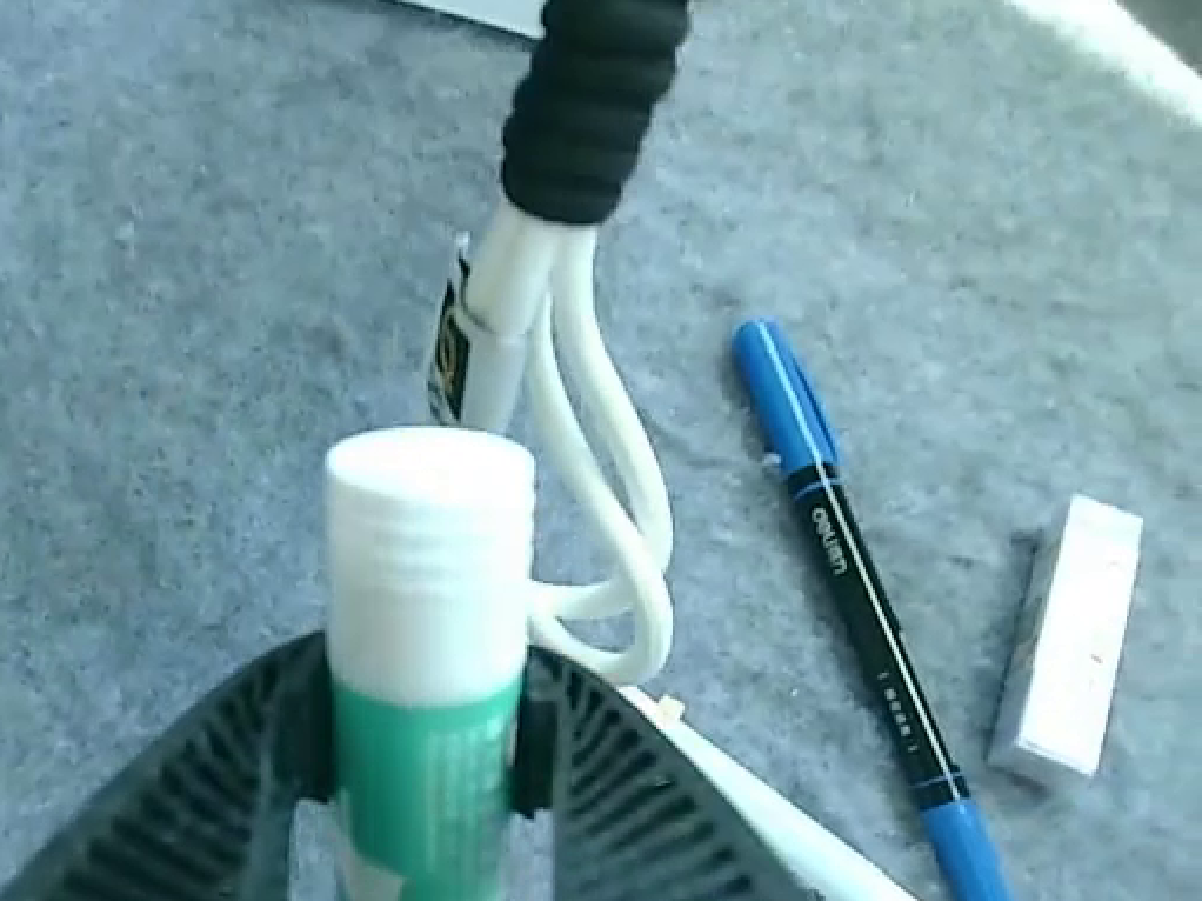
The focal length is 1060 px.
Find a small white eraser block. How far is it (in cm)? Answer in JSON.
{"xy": [1066, 633], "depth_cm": 21.3}
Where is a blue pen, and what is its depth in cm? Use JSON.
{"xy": [862, 629], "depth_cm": 22.2}
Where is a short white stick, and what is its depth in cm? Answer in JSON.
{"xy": [805, 843], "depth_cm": 20.0}
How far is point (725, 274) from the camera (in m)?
0.271
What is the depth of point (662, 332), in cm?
26.3
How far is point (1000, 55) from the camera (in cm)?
30.6
